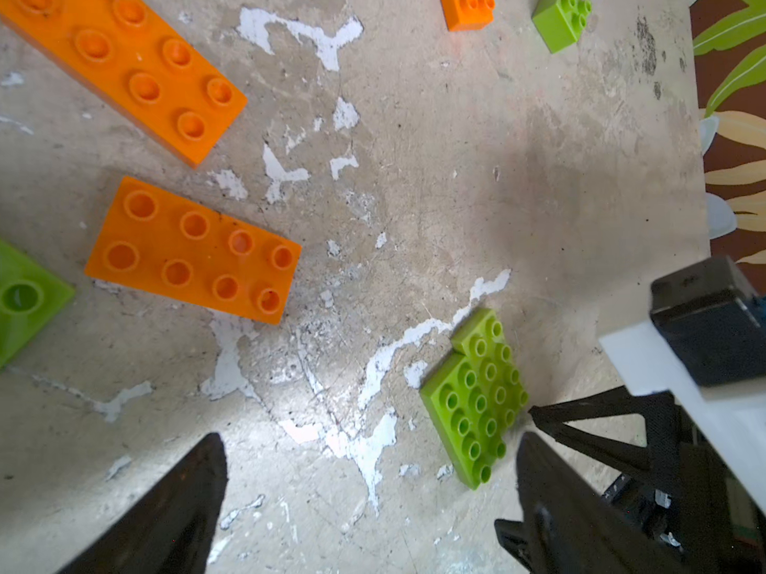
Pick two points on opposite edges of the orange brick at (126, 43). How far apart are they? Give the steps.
Real span ≈ 3.2 cm
Edge pixels: (89, 88), (153, 12)
Span in the image = √((153 − 89)² + (88 − 12)²) = 99 px
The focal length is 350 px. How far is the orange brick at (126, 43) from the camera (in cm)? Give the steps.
Depth = focal length × real span ÷ span in the image = 350 × 3.2 ÷ 99 = 11.3 cm
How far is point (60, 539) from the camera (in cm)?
10.9
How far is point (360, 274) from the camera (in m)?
0.170
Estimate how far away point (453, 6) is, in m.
0.200
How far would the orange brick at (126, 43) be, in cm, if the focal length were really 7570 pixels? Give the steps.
Depth = focal length × real span ÷ span in the image = 7570 × 3.2 ÷ 99 = 244.7 cm
